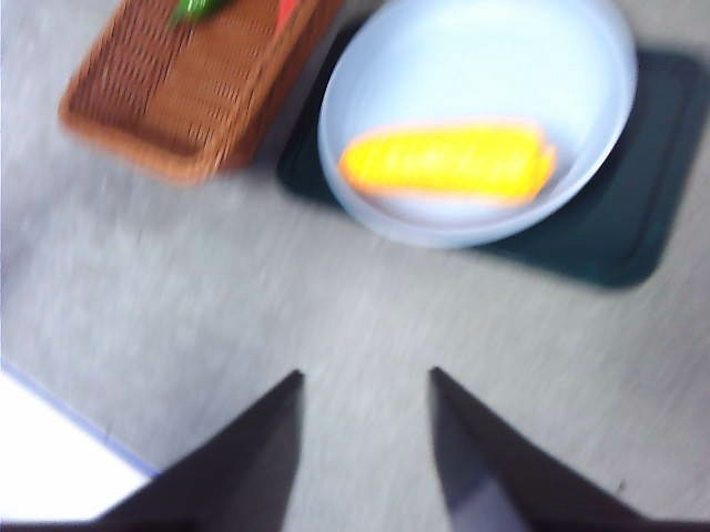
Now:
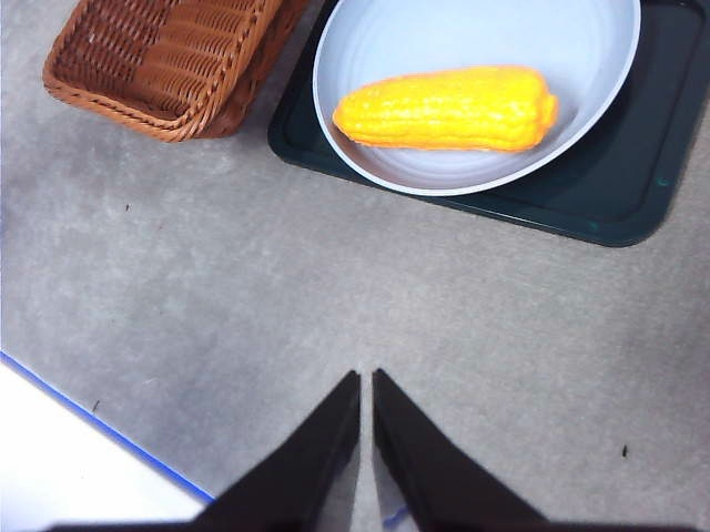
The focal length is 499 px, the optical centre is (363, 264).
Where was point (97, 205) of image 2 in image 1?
[109, 234]
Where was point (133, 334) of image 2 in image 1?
[145, 362]
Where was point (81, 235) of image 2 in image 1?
[94, 263]
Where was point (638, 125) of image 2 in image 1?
[630, 177]
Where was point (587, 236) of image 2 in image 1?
[581, 282]
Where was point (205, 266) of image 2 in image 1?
[216, 298]
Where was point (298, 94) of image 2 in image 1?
[307, 134]
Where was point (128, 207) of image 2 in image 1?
[139, 238]
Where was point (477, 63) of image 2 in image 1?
[478, 110]
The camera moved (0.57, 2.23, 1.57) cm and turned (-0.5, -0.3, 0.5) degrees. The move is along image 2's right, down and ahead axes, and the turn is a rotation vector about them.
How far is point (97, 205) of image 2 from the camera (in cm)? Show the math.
In image 1: (109, 234)
Lens distortion: small
Without the rotation = (109, 234) rotated by (0.5, 0.3, -0.5) degrees = (112, 232)
Disparity in y = 232 − 205 = 27 px
Pixels from centre = 232 − 264 = -32 px
Depth = (focal length × move down − pixels from centre × move ahead) / disparity = (499 × 2.23 − (-32) × 1.57) / 27 = (1112.77 − (-50.24)) / 27 = 1163.01 / 27 = 43.1 cm
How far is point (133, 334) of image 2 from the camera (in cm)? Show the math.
In image 1: (145, 362)
Lens distortion: small
Without the rotation = (145, 362) rotated by (0.5, 0.3, -0.5) degrees = (149, 359)
Disparity in y = 359 − 334 = 25 px
Pixels from centre = 359 − 264 = 95 px
Depth = (focal length × move down − pixels from centre × move ahead) / disparity = (499 × 2.23 − 95 × 1.57) / 25 = (1112.77 − 149.15) / 25 = 963.62 / 25 = 38.5 cm
